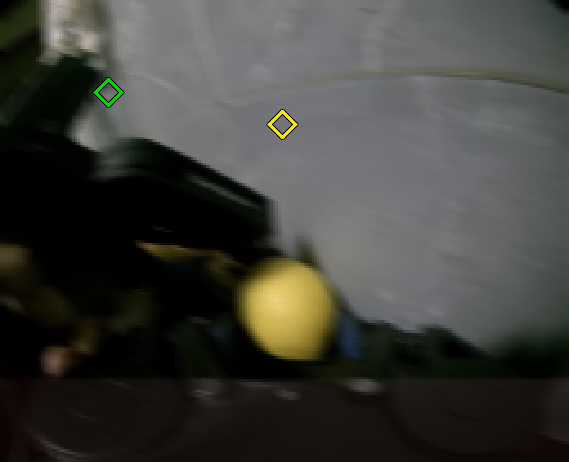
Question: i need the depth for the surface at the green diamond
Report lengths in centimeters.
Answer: 47.5

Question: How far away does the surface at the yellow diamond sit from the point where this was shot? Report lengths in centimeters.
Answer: 12.2

